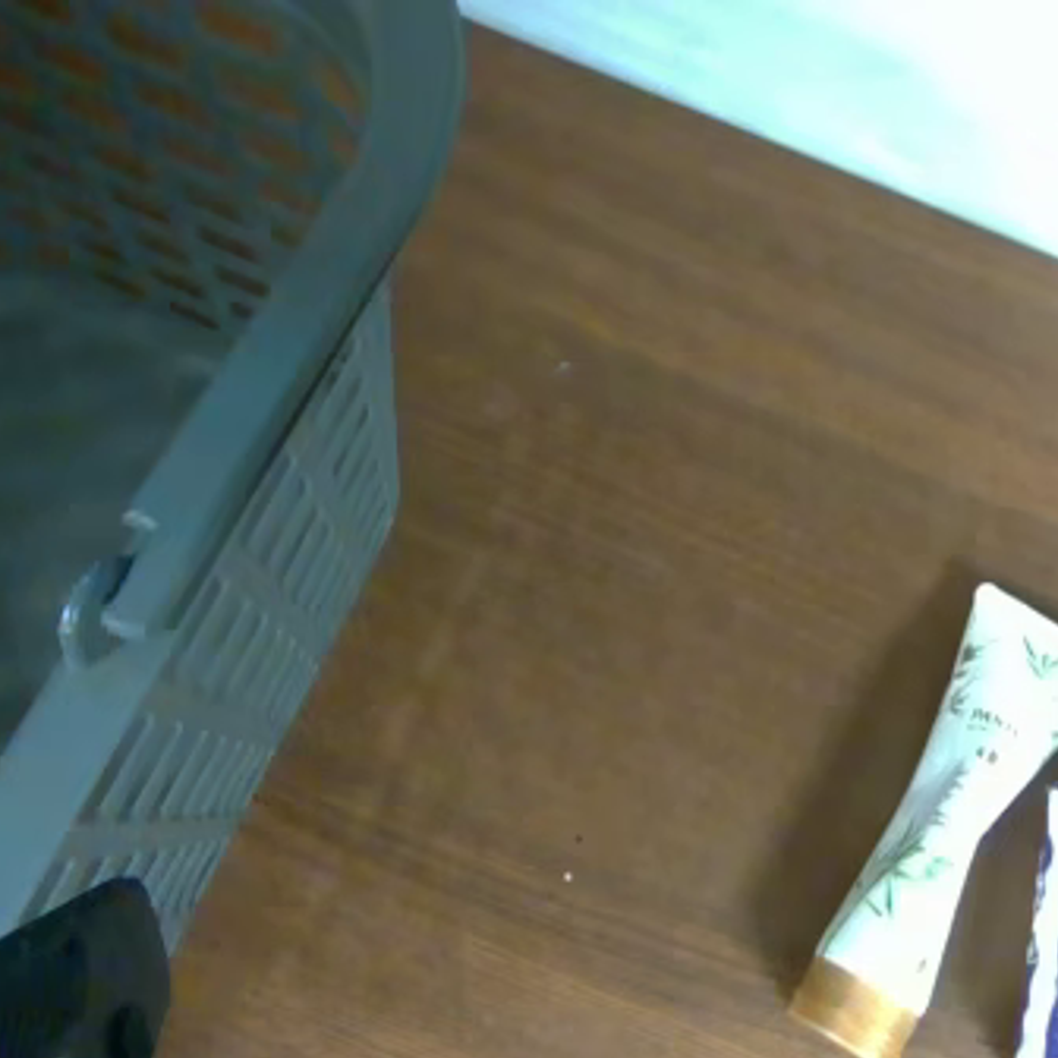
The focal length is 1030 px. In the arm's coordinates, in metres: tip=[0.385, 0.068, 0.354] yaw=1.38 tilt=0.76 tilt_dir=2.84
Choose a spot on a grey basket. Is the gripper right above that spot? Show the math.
Grey basket: at (39, 209)
Going straight down, the gripper lands at: (576, 889)
Offset right in the image ≈ -0.230 m
Offset up in the image ≈ 0.261 m
Image right, in the arm's axes = (cos(yaw), sin(yaw)) = (cos(1.38), sin(1.38)) = (0.190, 0.982)
Image up, in the arm's axes = (-sin(yaw), cos(yaw)) = (-0.982, 0.190)
Move = offset right × image right + offset up × image up = -0.230 × (0.190, 0.982) + 0.261 × (-0.982, 0.190) = (-0.300, -0.176) m
Target = tip + move = (0.385, 0.068) + (-0.300, -0.176) = (0.085, -0.108) m
Distance to move = √((-0.300)² + (-0.176)²) = 0.348 m
Lined up (within 0.02 m)? 0.348 ≥ 0.02, so no
